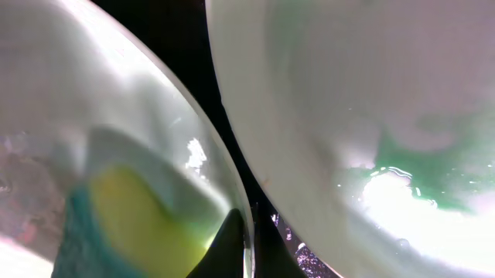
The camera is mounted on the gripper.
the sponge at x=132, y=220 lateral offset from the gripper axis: left by 1.9 inches
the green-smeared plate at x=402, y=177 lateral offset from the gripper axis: right by 2.1 inches
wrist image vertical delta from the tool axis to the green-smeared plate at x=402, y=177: up by 0.9 inches
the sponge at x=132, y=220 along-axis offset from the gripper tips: 0.4 inches
